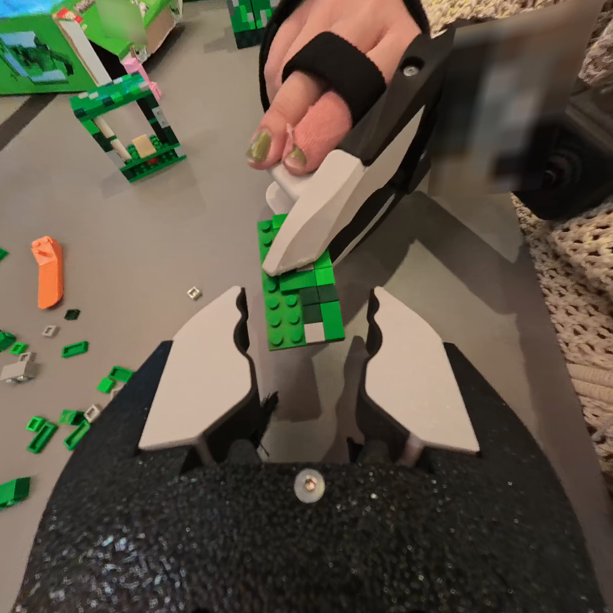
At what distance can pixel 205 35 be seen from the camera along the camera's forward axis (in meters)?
0.42

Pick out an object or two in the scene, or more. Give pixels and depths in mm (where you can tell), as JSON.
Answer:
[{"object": "orange brick separator", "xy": [48, 275], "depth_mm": 213}, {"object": "grey table", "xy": [149, 238], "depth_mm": 228}, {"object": "knitted sleeve", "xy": [570, 298], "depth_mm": 154}, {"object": "green Lego plate", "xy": [298, 312], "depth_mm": 113}, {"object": "partly built green frame model", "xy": [129, 132]}]

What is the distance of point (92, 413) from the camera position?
162mm

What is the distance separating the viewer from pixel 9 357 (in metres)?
0.19

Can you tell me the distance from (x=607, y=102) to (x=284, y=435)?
0.723 ft

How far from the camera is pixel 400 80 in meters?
0.09

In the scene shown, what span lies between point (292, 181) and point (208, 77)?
380mm

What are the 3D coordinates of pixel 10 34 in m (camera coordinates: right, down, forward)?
(-0.371, -0.341, 0.322)

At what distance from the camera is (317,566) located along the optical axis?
40 mm

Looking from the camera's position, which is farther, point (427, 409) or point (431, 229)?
point (431, 229)

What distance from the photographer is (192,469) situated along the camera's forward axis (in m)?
0.06

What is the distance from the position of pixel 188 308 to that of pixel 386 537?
184 millimetres

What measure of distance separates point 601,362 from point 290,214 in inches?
6.96

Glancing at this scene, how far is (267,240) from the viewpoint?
0.394 feet

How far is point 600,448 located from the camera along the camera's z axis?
5.11 inches

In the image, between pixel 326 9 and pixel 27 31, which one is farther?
pixel 27 31

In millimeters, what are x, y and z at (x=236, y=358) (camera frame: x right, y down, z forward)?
(-23, 17, 83)
